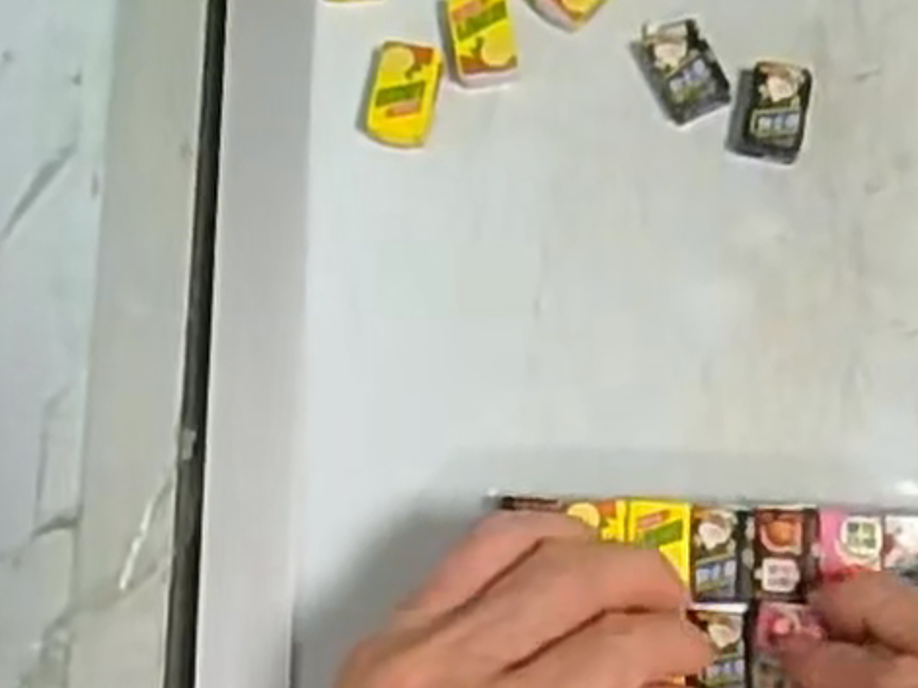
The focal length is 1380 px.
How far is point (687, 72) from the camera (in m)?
0.379
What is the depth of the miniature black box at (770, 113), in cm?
38.2
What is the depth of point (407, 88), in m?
0.374
